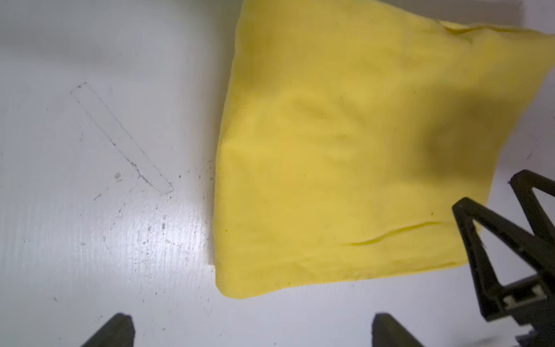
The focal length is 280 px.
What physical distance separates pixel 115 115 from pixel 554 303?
293mm

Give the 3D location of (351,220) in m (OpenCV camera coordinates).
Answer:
(0.070, 0.042, 0.273)

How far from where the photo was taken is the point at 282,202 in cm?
22.9

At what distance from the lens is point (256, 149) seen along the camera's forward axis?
19.6 centimetres

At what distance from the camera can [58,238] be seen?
7.13 inches

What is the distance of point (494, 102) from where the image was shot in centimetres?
29.7

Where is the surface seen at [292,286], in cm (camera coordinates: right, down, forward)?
(1.3, 10.0, 26.6)

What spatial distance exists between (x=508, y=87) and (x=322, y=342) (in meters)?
0.319

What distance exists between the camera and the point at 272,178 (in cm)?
21.5

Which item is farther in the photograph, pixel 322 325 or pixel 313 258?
pixel 322 325

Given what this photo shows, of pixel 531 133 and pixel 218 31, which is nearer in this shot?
pixel 218 31

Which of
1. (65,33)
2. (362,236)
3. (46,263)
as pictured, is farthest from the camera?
(362,236)

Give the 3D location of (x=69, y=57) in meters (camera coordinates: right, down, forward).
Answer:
(-0.127, -0.066, 0.158)

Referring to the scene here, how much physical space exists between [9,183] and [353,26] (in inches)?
9.39

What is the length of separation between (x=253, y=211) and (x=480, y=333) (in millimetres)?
509

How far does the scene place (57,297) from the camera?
191mm

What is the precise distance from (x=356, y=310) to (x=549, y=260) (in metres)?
0.207

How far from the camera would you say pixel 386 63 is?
21.2 centimetres

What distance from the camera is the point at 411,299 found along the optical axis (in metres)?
0.385

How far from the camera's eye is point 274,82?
0.175 metres

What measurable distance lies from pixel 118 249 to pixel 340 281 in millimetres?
215

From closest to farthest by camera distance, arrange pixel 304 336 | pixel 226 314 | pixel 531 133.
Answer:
pixel 226 314 → pixel 304 336 → pixel 531 133

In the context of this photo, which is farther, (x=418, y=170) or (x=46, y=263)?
(x=418, y=170)
